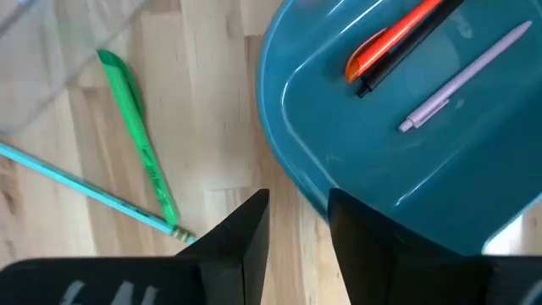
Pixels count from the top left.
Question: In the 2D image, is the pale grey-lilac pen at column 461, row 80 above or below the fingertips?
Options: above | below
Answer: above

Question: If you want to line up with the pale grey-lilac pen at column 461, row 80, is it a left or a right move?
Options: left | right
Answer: right

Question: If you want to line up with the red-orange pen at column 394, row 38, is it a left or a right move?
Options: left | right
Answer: right

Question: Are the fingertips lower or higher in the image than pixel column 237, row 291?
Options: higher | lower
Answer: higher

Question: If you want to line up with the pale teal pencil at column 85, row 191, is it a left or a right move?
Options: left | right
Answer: left

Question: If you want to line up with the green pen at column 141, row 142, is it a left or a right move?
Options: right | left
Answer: left

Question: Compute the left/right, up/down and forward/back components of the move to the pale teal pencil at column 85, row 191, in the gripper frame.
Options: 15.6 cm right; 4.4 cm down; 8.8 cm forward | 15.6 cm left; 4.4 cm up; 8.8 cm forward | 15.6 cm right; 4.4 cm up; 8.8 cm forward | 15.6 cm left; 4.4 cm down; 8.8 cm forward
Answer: 15.6 cm left; 4.4 cm down; 8.8 cm forward

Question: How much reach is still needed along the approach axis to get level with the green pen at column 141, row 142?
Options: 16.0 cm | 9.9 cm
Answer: 9.9 cm

